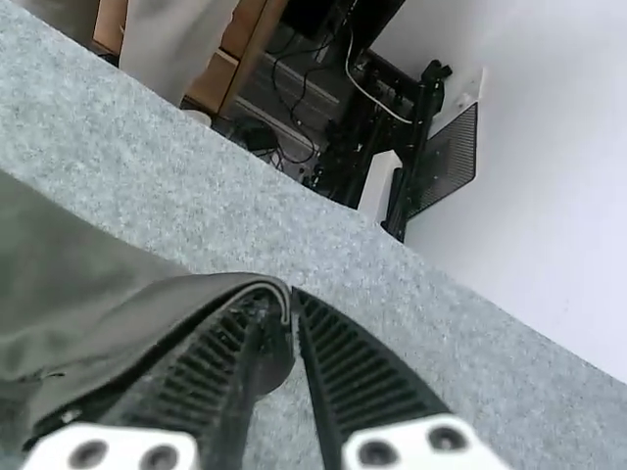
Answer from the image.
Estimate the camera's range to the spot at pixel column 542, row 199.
Roughly 68.6 centimeters.
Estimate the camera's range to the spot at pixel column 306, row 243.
Roughly 33.7 centimeters.
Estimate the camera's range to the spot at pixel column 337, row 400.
Roughly 9.1 centimeters.
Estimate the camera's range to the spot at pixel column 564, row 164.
Roughly 67.7 centimeters.
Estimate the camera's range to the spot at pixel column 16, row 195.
Roughly 25.9 centimeters.
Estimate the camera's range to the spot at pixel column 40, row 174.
Roughly 27.9 centimeters.
